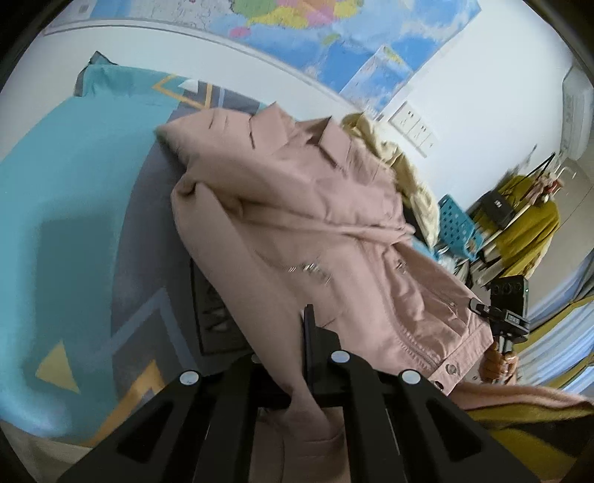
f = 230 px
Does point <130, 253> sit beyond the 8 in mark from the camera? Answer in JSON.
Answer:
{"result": false}
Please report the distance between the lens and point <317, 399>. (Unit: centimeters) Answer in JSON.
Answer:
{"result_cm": 6.8}
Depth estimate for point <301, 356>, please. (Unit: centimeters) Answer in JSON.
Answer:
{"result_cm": 8.6}
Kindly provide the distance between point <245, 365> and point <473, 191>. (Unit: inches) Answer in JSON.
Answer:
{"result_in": 51.4}
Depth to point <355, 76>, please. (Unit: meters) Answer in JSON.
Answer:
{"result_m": 0.424}
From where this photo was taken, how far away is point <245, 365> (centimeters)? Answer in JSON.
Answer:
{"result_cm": 7.9}
